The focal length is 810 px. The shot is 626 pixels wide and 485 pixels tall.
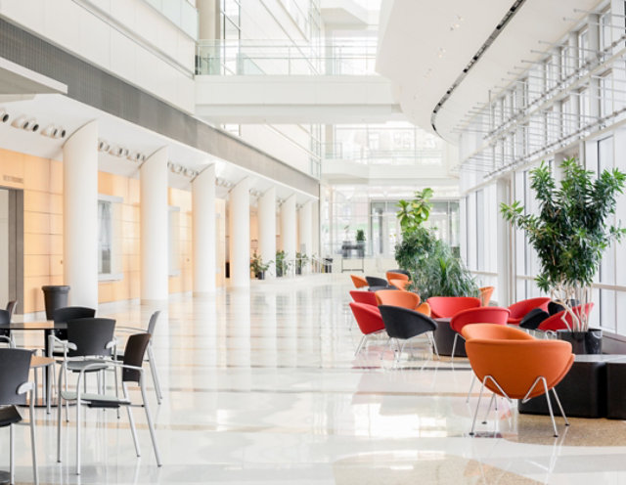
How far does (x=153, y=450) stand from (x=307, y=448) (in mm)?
1018

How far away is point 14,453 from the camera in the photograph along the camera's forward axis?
518 centimetres

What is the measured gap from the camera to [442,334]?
10.1 metres

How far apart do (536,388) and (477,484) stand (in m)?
1.59

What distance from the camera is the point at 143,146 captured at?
18109mm

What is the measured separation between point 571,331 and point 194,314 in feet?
33.4

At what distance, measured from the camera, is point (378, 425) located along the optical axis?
6.08 metres

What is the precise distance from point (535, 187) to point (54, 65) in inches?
334

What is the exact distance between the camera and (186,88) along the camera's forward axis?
18.9 m

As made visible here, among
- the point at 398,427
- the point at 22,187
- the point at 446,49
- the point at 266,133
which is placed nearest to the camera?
the point at 398,427

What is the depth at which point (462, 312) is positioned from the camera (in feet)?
30.5

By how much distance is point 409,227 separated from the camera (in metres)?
21.8

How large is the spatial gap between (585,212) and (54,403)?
16.6 feet

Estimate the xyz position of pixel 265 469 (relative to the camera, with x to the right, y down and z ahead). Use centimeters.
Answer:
(-29, 137, 490)

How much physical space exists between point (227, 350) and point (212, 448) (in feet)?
17.1

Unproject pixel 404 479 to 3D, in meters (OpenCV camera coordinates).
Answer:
(0.53, 1.37, 4.68)

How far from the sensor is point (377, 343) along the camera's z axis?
11.4m

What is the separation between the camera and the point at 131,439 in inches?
222

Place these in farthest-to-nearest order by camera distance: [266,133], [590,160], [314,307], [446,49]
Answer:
[266,133], [314,307], [446,49], [590,160]

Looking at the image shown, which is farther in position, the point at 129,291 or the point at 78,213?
the point at 129,291

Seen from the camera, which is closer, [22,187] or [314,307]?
[22,187]

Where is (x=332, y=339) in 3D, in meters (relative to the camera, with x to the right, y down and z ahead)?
(0.28, 1.43, 11.95)

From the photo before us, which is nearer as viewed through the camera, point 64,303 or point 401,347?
point 401,347
